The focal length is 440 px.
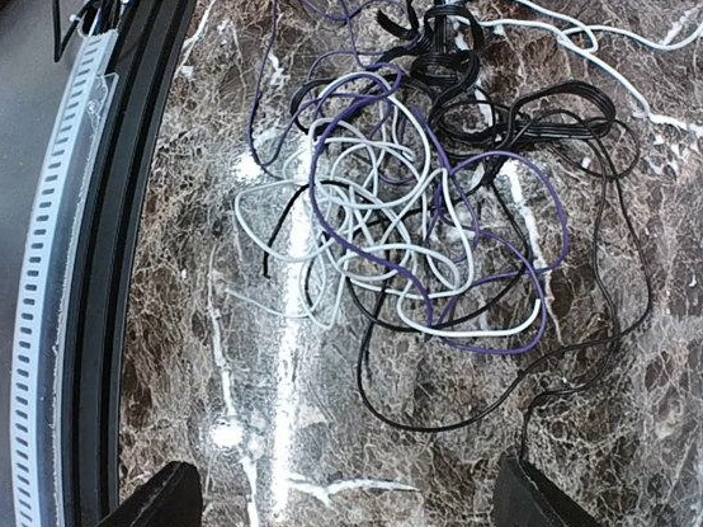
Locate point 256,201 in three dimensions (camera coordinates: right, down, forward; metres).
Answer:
(-0.052, -0.034, 0.234)

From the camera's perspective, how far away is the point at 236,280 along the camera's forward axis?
22.8 centimetres

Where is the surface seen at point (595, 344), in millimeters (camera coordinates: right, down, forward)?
(113, 37, 178)

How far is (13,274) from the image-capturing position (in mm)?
278

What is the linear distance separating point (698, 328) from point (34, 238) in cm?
43.4

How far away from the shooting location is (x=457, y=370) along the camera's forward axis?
0.192 meters

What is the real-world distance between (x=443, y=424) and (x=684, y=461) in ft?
0.417

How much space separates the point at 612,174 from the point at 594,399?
110mm

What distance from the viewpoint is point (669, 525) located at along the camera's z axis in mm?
149

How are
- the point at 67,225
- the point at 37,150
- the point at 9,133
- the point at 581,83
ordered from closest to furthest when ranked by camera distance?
1. the point at 581,83
2. the point at 67,225
3. the point at 37,150
4. the point at 9,133

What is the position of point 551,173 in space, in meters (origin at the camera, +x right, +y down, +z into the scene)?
(0.099, -0.045, 0.197)

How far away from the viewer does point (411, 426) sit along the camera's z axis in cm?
19.2

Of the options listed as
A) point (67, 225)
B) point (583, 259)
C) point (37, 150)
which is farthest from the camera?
point (37, 150)

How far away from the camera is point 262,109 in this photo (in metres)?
0.245

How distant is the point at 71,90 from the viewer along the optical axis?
0.987ft

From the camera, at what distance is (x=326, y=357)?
8.20 inches

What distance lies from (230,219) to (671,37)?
0.290m

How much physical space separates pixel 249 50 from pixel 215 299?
0.163 m

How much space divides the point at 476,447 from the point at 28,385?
30.8 centimetres

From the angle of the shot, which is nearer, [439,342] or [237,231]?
[439,342]

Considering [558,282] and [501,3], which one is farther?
[501,3]

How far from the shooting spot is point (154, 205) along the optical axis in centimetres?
25.2
